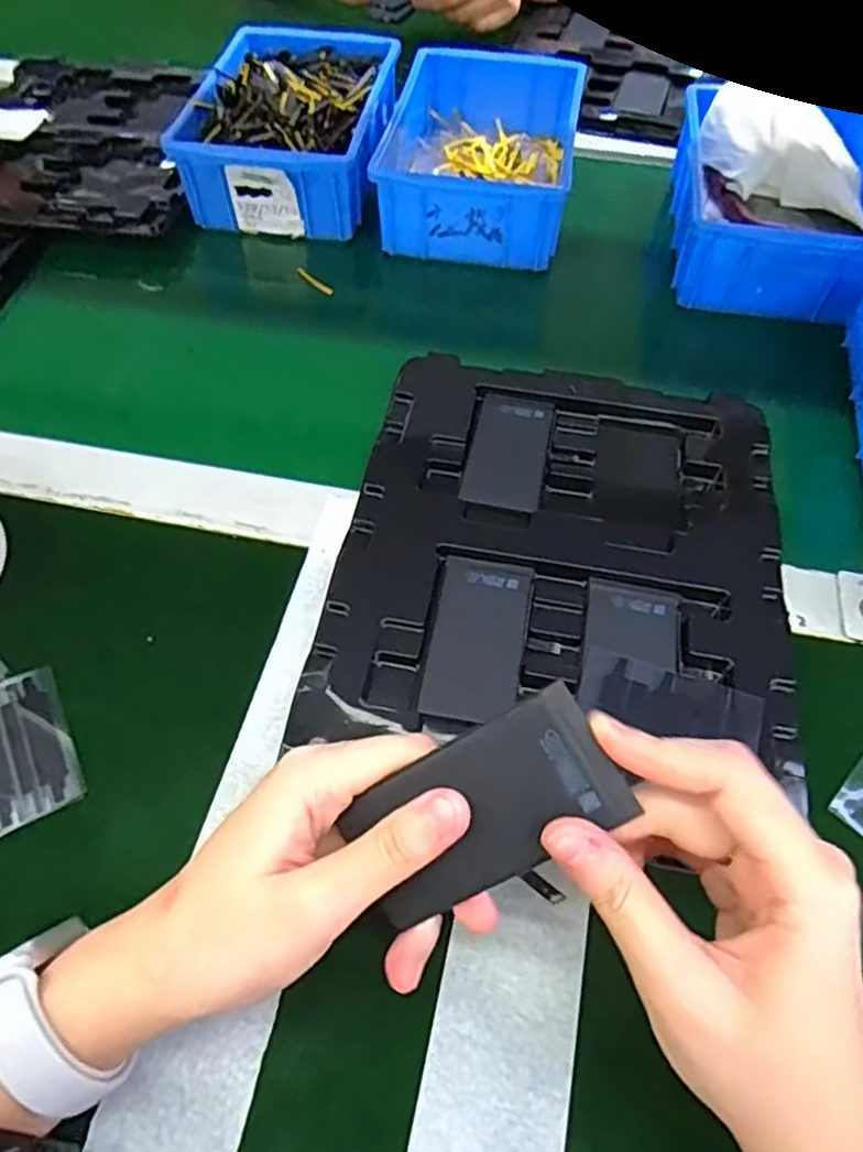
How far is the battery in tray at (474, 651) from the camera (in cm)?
34.3
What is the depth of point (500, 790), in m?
0.22
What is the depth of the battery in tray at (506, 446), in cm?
41.5
